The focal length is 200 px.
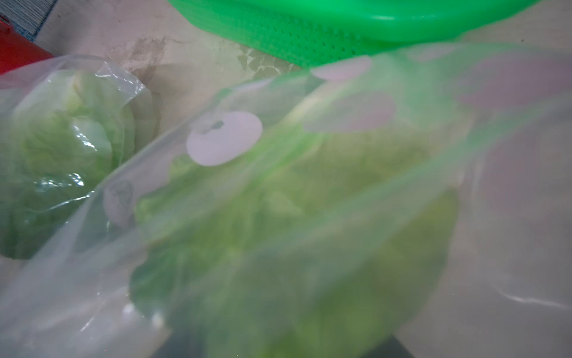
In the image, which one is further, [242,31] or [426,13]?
[242,31]

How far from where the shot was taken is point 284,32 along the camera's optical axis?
16.7 cm

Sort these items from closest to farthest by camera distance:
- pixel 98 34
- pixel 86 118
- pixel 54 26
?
pixel 86 118 → pixel 98 34 → pixel 54 26

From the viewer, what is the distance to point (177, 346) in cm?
9.7

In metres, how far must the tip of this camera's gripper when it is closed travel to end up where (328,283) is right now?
0.032

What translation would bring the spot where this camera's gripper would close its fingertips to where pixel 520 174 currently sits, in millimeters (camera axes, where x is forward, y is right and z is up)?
(34, 153, 52)

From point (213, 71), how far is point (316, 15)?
0.167m

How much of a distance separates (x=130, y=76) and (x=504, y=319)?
1.121 feet

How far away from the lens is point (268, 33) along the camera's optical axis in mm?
187

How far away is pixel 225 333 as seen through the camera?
85 mm

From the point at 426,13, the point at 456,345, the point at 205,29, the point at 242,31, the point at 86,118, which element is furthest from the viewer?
the point at 205,29

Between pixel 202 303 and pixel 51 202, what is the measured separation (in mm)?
137

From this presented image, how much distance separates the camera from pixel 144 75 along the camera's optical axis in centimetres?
28.7

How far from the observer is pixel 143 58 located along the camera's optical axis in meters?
0.301

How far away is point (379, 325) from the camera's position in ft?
0.399

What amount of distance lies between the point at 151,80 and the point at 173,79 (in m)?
0.039

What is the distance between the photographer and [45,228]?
0.144m

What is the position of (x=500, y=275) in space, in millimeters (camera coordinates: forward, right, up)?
(122, 133, -56)

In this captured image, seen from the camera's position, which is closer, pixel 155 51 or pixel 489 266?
pixel 489 266

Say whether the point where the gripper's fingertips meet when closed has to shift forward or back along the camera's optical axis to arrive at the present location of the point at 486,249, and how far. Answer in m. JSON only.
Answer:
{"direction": "forward", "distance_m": 0.032}

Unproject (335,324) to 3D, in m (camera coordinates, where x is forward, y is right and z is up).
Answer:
(0.090, 0.023, -0.061)

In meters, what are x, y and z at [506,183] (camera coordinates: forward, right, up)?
(0.131, 0.146, -0.004)

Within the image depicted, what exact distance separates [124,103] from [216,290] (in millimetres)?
201

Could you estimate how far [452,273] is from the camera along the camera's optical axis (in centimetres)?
12.9

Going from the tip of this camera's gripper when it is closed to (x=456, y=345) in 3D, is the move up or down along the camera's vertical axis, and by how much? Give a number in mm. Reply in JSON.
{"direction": "down", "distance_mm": 43}

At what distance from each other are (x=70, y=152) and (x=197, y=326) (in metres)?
0.164

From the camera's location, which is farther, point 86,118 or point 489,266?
point 86,118
